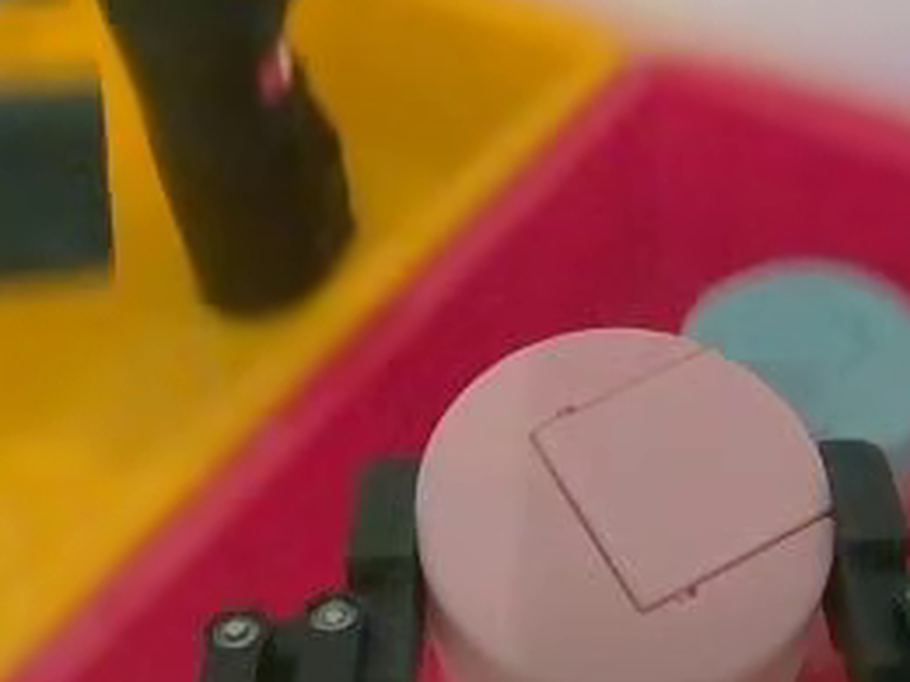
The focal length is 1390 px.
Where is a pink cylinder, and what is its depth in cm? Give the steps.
Pixel: (621, 498)
Edge pixels: (425, 571), (830, 543)
Apparent span = √((830 − 425)² + (571 − 543)²) = 406 px
Actual span ≈ 4.5 cm
Distance from the camera = focal length × actual span / apparent span = 1390 × 4.5 / 406 = 15.4 cm
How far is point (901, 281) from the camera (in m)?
0.340
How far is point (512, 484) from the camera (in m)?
0.159
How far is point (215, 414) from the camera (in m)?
0.276
